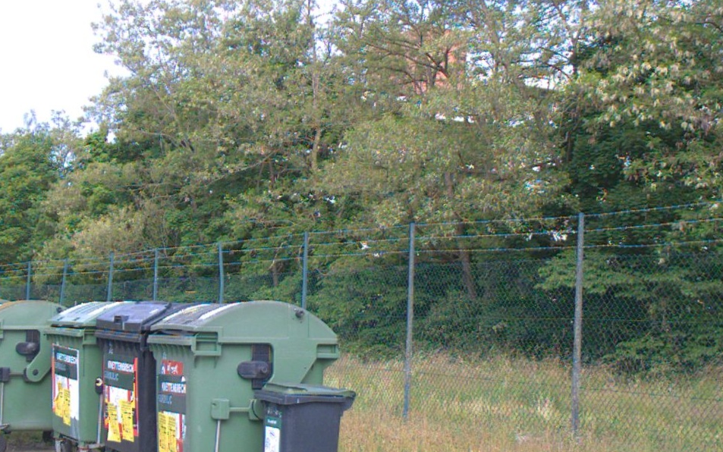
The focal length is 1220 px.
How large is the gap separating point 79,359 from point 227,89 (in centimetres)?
3494

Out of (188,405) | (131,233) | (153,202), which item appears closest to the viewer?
(188,405)

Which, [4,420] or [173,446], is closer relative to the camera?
[173,446]

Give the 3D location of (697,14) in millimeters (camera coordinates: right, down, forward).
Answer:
(7392, -4454, 28124)

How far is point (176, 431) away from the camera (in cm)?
837

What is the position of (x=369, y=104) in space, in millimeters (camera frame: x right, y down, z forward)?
(238, -3888, 41499)

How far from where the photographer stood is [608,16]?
25638 millimetres

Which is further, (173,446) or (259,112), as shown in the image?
(259,112)

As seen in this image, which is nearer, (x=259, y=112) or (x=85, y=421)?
(x=85, y=421)

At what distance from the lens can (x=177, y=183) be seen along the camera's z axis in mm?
51344

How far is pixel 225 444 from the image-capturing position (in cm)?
788

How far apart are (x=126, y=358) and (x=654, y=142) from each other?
18744 millimetres

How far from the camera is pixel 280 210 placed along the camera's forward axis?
47.5 metres

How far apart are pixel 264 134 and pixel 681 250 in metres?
25.6

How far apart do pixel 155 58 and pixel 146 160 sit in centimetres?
659

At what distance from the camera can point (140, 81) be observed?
52325 mm

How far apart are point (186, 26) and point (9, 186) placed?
70.4ft

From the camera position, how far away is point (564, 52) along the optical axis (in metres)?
32.6

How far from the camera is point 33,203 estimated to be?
76.3m

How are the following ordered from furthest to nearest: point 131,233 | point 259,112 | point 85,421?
point 131,233 > point 259,112 > point 85,421

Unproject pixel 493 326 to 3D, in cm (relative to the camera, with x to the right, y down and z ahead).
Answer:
(345, 253, 3264)

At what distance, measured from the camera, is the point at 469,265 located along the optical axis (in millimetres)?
37914

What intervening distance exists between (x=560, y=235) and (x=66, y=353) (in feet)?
71.6
